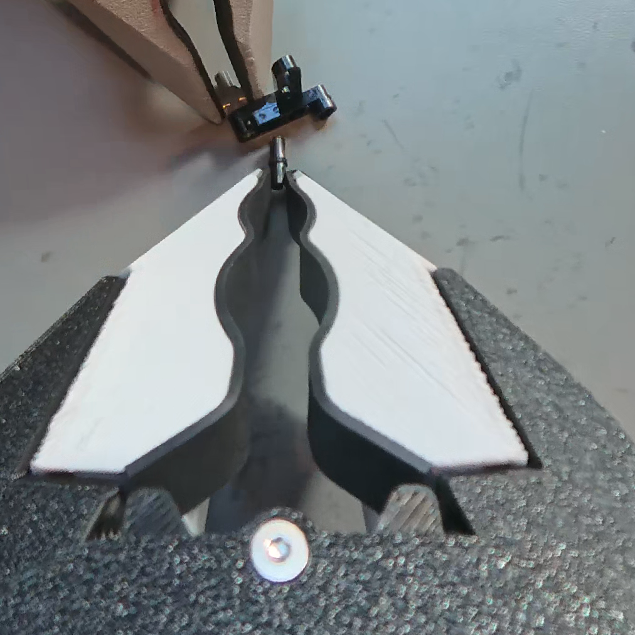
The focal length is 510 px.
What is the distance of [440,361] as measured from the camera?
8.2cm

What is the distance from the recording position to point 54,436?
6.8 cm

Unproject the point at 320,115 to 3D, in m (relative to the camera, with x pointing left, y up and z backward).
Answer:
(-0.001, 0.063, -0.147)

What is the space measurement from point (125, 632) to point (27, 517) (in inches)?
0.78

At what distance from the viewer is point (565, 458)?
7.1cm

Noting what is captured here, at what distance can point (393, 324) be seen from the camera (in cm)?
8.7

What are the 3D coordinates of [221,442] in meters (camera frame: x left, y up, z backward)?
(0.014, -0.016, -0.073)

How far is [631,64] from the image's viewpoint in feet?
0.494

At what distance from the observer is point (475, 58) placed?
0.151 metres

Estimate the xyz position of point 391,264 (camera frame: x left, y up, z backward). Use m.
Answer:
(-0.014, 0.012, -0.100)

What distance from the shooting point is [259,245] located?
149 mm

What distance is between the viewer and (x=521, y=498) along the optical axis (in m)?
0.067

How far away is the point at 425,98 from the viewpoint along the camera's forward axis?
0.494 feet
